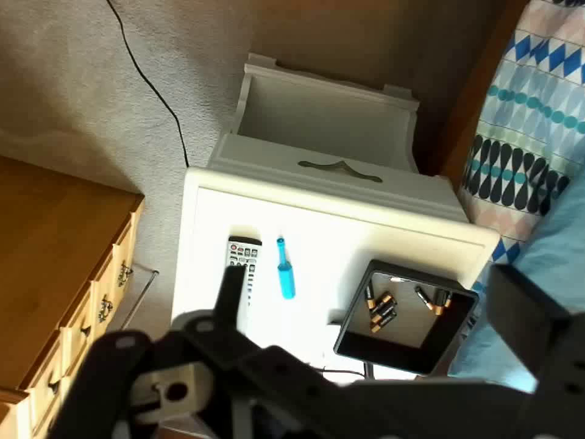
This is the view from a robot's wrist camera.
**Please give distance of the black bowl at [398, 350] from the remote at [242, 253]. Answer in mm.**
301 mm

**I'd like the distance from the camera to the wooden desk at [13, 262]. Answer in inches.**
41.8 in

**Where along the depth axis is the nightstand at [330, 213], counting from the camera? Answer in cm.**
63.5 cm

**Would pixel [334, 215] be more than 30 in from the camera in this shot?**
No

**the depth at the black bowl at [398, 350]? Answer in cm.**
72.7 cm

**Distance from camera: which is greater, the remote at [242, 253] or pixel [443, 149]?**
Pixel [443, 149]

